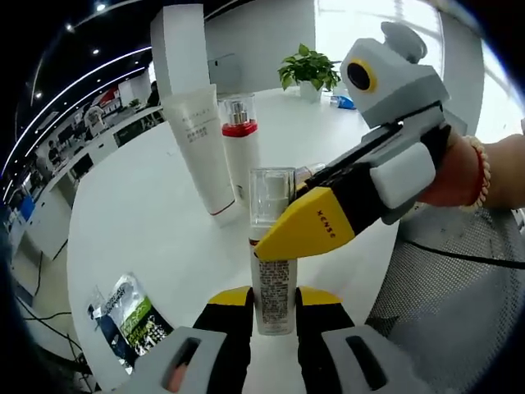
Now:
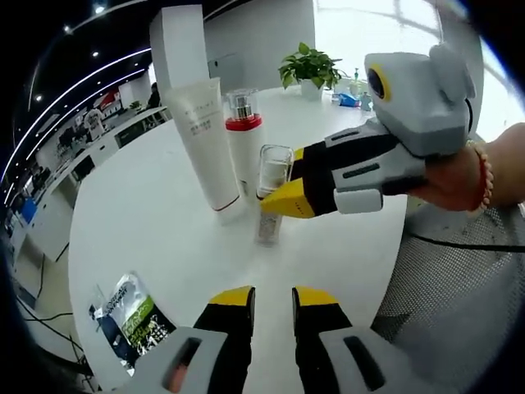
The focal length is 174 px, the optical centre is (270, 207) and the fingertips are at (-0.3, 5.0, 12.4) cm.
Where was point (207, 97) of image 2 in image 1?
[204, 104]
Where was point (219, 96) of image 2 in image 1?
[215, 103]
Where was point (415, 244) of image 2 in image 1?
[409, 250]
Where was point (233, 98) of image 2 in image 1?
[229, 104]
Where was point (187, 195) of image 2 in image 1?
[183, 197]
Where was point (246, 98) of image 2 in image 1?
[242, 105]
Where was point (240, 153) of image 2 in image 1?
[236, 158]
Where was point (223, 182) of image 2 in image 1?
[219, 187]
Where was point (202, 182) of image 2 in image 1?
[198, 187]
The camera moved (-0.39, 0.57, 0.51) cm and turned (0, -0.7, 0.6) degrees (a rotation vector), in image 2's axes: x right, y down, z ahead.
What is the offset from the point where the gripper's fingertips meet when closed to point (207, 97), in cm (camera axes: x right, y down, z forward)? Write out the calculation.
In image 1: (204, 104)
Lens distortion: too large to triangulate
Depth by eye ≈ 13.8 cm
Right of the camera ≈ -6.2 cm
Down from the camera ≈ -10.9 cm
From the fingertips = (right, down, depth) - fingertips = (-6.2, -10.9, 13.8) - (-0.3, 5.0, 12.4) = (-5.9, -15.9, 1.4) cm
Between the fingers? no
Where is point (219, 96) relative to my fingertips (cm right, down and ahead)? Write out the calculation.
In image 1: (215, 103)
Lens distortion: too large to triangulate
Depth by eye ≈ 14.8 cm
Right of the camera ≈ -5.3 cm
Down from the camera ≈ -11.6 cm
From the fingertips = (right, down, depth) - fingertips = (-5.3, -11.6, 14.8) - (-0.3, 5.0, 12.4) = (-5.0, -16.6, 2.4) cm
Between the fingers? no
